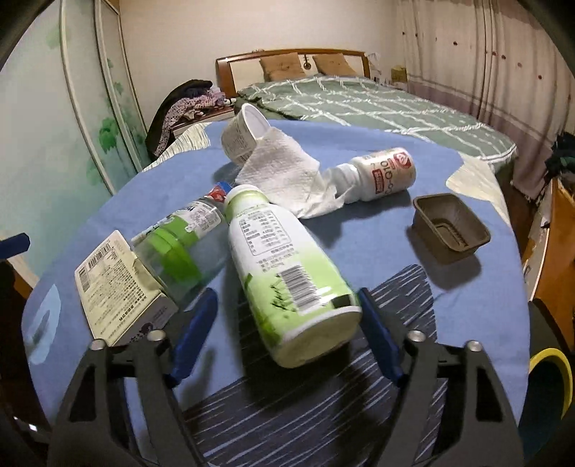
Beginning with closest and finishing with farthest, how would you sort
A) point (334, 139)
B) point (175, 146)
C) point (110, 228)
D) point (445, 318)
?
point (445, 318)
point (110, 228)
point (334, 139)
point (175, 146)

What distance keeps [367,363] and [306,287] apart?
71 mm

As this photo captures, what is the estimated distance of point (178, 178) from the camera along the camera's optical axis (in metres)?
0.307

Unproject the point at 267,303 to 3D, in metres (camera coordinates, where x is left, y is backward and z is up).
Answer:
(0.008, -0.096, -0.031)

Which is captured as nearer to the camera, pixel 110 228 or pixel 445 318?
pixel 445 318

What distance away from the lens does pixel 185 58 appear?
1488 millimetres

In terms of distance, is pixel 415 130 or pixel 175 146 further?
pixel 415 130

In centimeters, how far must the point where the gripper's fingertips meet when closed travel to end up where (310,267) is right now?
3.3

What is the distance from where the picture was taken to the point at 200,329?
0.093 meters

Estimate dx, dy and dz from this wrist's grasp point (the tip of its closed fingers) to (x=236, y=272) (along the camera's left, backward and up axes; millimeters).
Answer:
(41, -46, 6)

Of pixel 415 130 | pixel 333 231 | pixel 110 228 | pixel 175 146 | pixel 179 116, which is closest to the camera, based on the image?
pixel 333 231

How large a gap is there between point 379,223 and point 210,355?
0.181 metres

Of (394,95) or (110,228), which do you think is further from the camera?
(394,95)

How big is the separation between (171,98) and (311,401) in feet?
7.265

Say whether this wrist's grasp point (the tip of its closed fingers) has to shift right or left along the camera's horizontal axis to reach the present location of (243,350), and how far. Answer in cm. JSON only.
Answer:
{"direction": "left", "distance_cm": 2.9}

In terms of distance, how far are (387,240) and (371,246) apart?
0.058 ft

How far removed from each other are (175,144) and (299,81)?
1.878 m

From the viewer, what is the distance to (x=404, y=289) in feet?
0.479

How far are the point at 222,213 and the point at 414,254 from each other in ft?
0.536

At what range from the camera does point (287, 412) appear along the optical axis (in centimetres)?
9.8

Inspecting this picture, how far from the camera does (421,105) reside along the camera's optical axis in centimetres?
139.2

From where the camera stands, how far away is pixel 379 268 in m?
0.162

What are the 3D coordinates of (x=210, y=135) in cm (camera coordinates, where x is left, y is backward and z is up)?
(15.3, -40.3, 20.5)

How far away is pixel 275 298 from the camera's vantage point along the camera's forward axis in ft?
0.315

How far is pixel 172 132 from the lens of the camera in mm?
1607

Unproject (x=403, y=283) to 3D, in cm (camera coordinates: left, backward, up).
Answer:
(-9.1, -14.9, -3.7)

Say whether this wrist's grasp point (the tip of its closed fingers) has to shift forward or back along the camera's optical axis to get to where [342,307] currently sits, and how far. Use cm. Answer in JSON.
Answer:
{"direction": "back", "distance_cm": 4.0}
